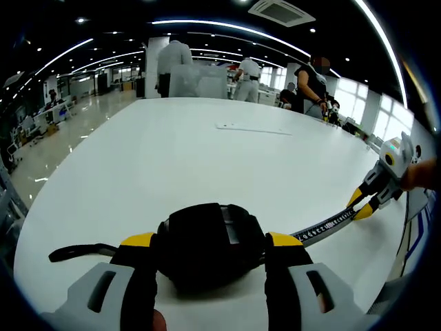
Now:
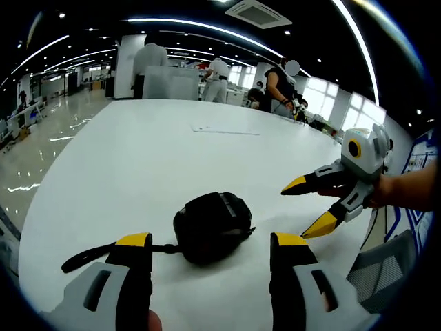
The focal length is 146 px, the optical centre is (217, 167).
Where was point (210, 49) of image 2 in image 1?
[239, 50]
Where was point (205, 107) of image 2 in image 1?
[231, 105]
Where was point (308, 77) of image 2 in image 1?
[338, 78]
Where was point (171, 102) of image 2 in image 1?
[196, 100]
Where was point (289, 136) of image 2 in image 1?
[322, 138]
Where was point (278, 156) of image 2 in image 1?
[310, 159]
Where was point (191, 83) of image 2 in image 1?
[220, 82]
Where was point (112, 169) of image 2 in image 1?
[122, 166]
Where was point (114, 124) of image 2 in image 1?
[134, 121]
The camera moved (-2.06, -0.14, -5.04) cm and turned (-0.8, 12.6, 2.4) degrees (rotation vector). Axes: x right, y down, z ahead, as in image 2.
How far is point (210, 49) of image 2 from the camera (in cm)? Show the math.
Same point in image 1: (239, 50)
Lens distortion: too large to triangulate
Depth: about 465.5 cm
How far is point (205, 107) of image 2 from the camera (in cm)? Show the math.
Same point in image 1: (231, 105)
Lens distortion: too large to triangulate
Depth: about 88.3 cm
